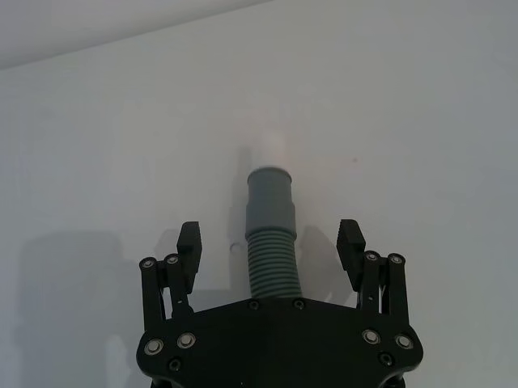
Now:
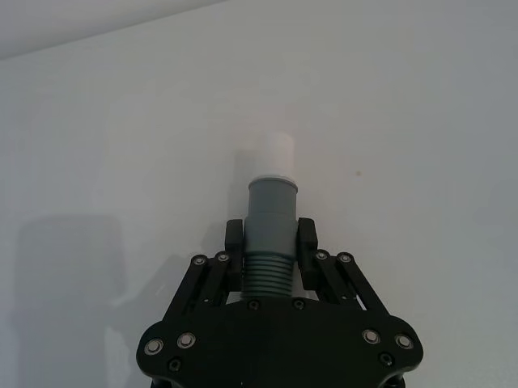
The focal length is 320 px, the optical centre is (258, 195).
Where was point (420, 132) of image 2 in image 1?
[410, 125]
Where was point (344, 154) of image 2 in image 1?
[341, 144]
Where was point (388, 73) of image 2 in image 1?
[381, 74]
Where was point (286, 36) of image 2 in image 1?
[289, 43]
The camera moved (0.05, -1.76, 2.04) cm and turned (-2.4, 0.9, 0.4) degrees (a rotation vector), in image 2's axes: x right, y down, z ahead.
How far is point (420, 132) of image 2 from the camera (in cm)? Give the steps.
Match in image 1: (410, 125)
Lens distortion: small
Corrected for the turn = (410, 125) rotated by (2.4, -0.9, -0.4) degrees = (405, 110)
Disparity in y = 110 - 132 = -22 px
Pixels from centre = 110 - 195 = -85 px
Depth = (focal length × move down - pixels from centre × move ahead) / disparity = (320 × (-1.76) - (-85) × 2.04) / (-22) = (-563.2 - (-173.4)) / (-22) = -389.8 / (-22) = 17.7 cm
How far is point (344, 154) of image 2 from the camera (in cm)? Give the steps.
Match in image 1: (341, 144)
Lens distortion: small
Corrected for the turn = (341, 144) rotated by (2.4, -0.9, -0.4) degrees = (336, 130)
Disparity in y = 130 - 154 = -24 px
Pixels from centre = 130 - 195 = -65 px
Depth = (focal length × move down - pixels from centre × move ahead) / disparity = (320 × (-1.76) - (-65) × 2.04) / (-24) = (-563.2 - (-132.6)) / (-24) = -430.6 / (-24) = 17.9 cm
